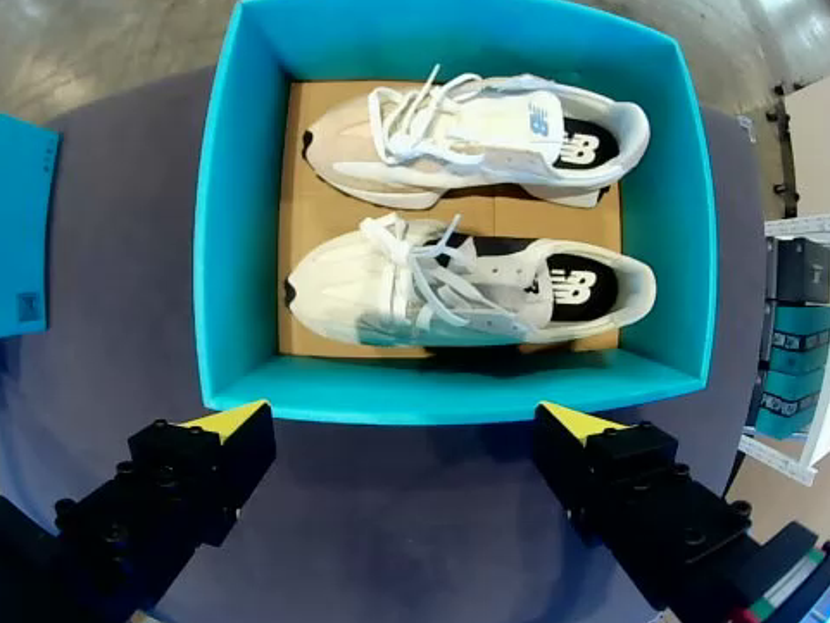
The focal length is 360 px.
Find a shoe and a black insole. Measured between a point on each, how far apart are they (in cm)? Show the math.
Shoe: at (399, 282), depth ≈ 25.2 cm
Black insole: at (591, 144), depth ≈ 28.7 cm
Gap in the image plane ≈ 21.5 cm
Depth gap = 28.7 − 25.2 = 3.5 cm
Straight-line distance = √(gap in the image plane² + depth gap²) = √(21.5² + 3.5²) = 21.8 cm
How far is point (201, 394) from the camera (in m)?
0.343
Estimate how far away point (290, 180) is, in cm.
33.4
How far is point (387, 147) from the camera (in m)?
0.244
